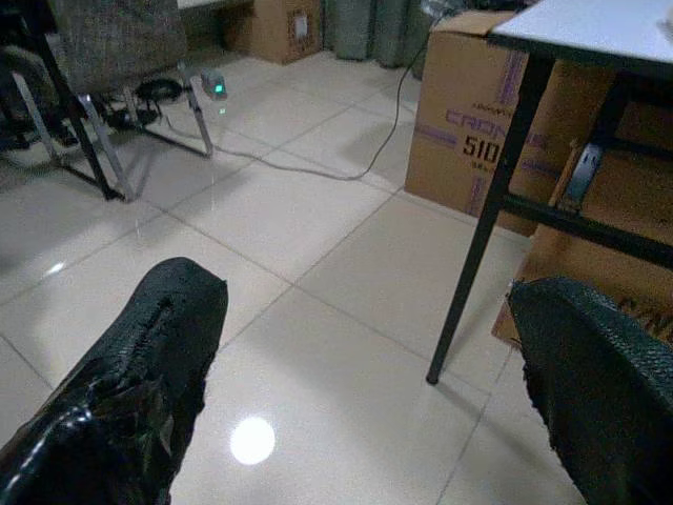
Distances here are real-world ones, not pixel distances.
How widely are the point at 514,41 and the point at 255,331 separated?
31.44 inches

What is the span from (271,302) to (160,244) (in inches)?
16.55

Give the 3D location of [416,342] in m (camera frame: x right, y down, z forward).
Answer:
(0.189, 0.218, 0.998)

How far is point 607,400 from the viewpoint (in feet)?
0.226

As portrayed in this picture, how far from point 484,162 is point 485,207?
61.7 cm

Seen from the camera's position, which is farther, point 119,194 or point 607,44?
point 119,194

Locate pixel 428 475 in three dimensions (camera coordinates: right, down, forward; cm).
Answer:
(17.2, 41.9, 79.4)

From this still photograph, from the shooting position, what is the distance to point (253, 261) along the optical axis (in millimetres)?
1207

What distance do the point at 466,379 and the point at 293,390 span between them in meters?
0.373

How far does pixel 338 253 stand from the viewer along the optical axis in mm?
1226

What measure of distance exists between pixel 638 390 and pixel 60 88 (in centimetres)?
146.5

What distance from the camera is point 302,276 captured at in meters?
1.161

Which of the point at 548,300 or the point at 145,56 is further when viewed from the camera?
the point at 145,56

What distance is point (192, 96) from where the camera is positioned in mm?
1484

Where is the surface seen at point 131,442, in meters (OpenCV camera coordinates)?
(-0.029, 0.027, 0.060)

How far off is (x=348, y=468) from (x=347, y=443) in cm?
4.6

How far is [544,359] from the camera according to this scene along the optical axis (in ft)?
0.290

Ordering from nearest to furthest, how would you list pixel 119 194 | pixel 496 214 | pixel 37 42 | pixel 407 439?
pixel 496 214, pixel 407 439, pixel 37 42, pixel 119 194

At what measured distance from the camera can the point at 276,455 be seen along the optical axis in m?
0.810

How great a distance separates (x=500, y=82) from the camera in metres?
1.078

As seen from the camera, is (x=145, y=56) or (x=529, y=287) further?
(x=145, y=56)

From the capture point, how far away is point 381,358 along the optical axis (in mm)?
967

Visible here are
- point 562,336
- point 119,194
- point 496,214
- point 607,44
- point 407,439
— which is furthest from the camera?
point 119,194
